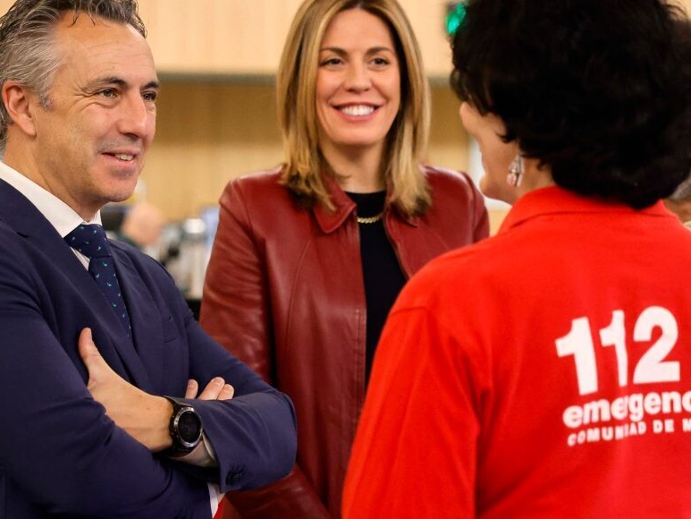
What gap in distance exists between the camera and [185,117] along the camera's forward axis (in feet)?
28.1

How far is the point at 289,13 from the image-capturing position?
8.02 metres

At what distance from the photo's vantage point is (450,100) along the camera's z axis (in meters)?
8.65

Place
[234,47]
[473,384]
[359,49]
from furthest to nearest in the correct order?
[234,47] > [359,49] > [473,384]

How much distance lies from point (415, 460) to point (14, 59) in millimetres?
826

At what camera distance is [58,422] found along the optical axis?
1.37 metres

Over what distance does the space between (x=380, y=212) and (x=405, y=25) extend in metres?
0.35

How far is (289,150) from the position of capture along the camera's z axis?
7.21 feet

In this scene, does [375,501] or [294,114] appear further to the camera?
[294,114]

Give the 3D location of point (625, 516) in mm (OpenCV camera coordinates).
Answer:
(240, 221, 1043)

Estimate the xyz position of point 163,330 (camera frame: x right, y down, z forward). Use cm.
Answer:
(-24, 10, 168)

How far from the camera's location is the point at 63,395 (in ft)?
4.53

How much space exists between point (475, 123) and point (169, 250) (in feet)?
19.5

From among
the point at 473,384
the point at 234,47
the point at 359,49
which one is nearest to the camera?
the point at 473,384

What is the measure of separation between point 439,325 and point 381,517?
18cm

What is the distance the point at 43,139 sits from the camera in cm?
157

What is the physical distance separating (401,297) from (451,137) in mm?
7497

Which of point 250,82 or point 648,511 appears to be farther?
point 250,82

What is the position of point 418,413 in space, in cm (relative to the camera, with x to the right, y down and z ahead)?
(6, 13, 102)

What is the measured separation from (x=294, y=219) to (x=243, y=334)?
22 centimetres

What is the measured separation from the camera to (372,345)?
6.84 feet

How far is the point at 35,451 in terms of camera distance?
53.6 inches

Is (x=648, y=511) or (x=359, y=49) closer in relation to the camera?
(x=648, y=511)
